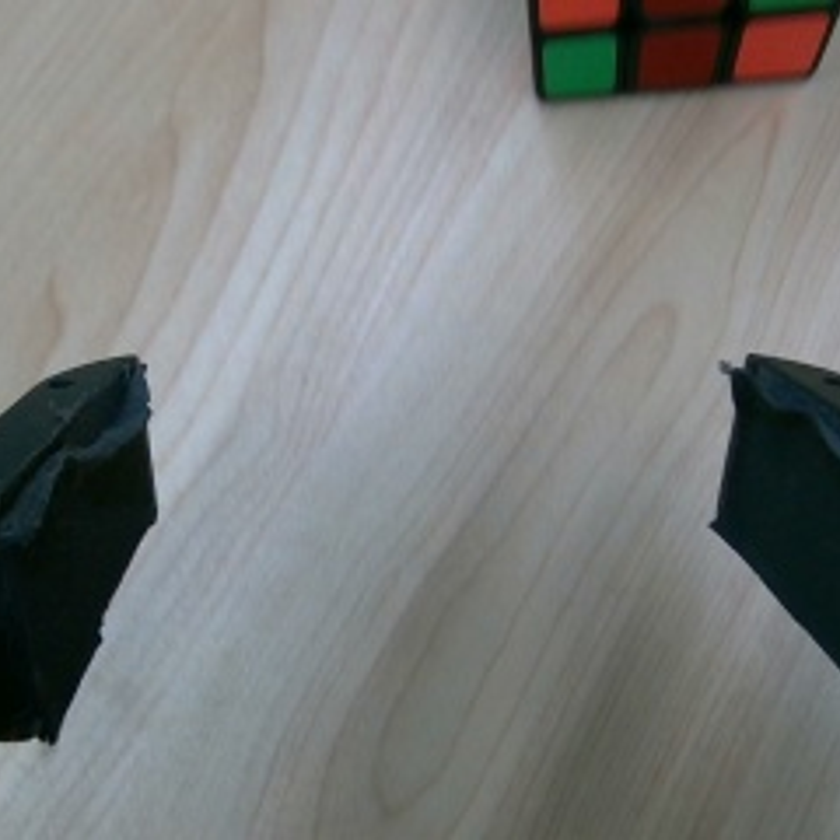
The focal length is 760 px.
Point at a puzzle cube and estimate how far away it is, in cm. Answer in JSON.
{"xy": [614, 43], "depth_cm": 14.7}
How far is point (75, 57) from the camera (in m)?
0.206
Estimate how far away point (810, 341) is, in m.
0.135
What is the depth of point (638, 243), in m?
0.149
